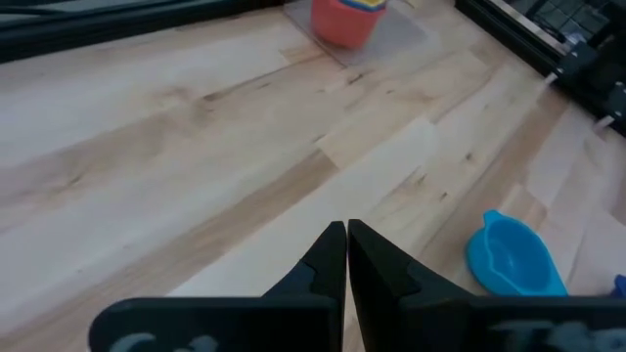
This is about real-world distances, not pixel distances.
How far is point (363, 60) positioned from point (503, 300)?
1.300ft

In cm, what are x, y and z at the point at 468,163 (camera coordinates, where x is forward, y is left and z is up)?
(35.0, -16.9, 1.7)

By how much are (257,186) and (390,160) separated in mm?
138

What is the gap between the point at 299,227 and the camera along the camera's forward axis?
24.7 centimetres

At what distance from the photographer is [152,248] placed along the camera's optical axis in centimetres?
20.7

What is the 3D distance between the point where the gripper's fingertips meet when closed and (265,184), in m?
0.16

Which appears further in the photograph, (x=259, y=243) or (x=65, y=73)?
(x=65, y=73)

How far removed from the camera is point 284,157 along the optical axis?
0.28 meters

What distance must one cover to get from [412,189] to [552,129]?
0.968 ft

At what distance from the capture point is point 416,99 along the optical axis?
38.5cm

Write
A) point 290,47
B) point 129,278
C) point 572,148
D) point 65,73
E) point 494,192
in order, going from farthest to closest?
point 572,148 → point 290,47 → point 494,192 → point 65,73 → point 129,278

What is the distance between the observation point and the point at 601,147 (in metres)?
0.46

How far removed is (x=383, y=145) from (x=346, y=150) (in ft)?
0.15

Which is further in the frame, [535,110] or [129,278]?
[535,110]

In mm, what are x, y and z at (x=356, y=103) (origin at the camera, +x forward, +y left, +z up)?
(347, -44, 84)

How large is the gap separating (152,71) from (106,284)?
0.19 m

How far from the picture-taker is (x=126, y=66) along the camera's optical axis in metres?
0.28

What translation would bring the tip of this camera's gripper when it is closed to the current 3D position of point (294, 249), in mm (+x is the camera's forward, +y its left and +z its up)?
(127, 26, -33)

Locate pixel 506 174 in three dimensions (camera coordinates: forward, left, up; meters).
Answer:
(0.361, -0.218, 0.006)

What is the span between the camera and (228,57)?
1.063ft

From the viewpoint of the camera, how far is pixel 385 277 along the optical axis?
0.216 ft

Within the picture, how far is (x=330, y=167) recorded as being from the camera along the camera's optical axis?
288 millimetres

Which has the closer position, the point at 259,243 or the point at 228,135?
the point at 259,243

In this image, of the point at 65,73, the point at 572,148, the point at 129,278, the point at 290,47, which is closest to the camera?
the point at 129,278

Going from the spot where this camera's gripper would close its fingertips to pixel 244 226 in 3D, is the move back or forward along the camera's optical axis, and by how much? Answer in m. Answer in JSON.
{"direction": "forward", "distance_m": 0.124}

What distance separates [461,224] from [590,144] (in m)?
0.32

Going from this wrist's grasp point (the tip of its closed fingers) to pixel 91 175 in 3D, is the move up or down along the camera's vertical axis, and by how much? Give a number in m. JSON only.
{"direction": "up", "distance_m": 0.022}
